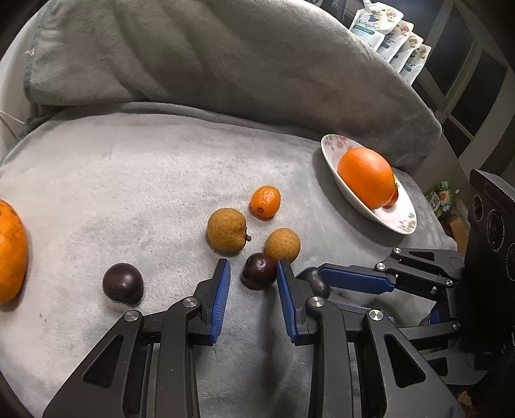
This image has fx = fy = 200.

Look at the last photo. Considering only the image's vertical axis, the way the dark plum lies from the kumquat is down.
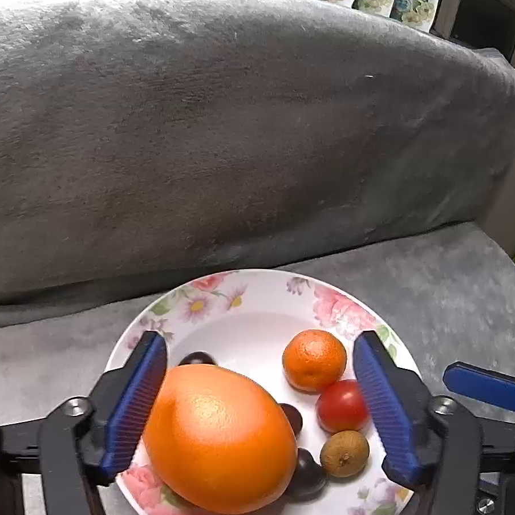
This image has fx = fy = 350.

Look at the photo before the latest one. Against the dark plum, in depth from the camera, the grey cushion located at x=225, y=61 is farther.
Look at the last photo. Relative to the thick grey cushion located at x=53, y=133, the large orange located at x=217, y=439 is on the right in the image.
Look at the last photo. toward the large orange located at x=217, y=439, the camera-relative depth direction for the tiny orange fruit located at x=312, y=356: closer
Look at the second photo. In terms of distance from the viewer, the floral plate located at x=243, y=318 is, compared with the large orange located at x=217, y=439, farther.
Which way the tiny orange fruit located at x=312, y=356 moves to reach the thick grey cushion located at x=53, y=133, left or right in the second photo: left.
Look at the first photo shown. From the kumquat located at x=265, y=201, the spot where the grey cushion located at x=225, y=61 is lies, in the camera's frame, 0.041m to the left, 0.160m up and 0.019m forward.
